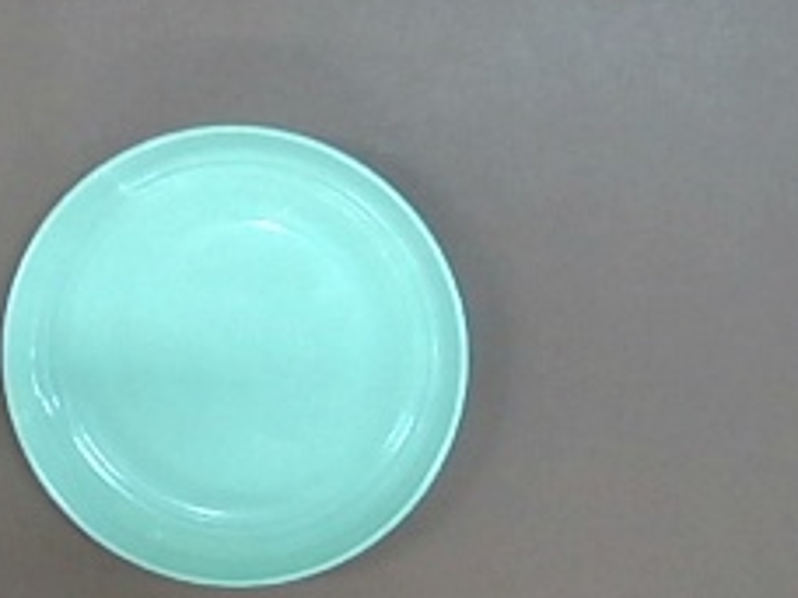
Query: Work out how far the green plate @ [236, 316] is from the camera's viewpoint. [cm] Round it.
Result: 59 centimeters.
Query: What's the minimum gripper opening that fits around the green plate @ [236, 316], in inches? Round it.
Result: About 8 inches, judging by the image.
